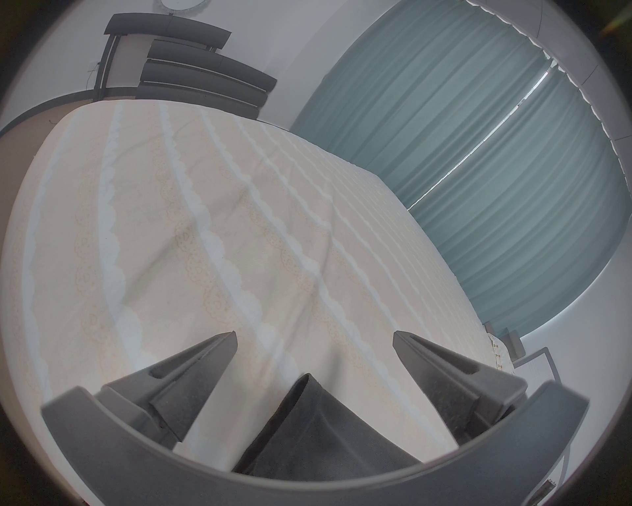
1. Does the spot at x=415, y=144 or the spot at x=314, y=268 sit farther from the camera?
spot at x=415, y=144
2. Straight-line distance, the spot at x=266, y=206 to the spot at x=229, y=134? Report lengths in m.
0.185
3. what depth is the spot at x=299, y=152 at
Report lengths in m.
0.390
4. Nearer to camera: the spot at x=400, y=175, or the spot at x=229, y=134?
spot at x=229, y=134
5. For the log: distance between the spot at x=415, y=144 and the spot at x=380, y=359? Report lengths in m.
1.662
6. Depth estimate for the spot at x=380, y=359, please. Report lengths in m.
0.163
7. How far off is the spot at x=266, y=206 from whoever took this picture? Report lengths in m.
0.196
